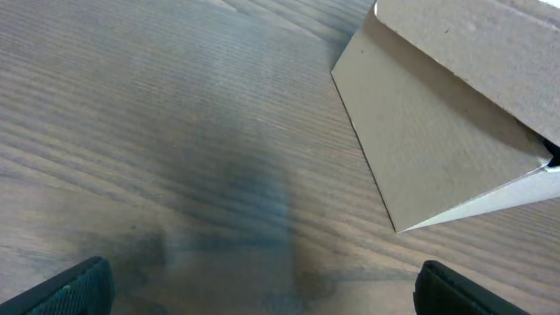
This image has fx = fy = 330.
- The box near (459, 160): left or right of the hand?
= right
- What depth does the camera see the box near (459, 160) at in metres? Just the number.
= 0.161
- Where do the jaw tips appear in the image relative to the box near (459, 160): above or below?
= below
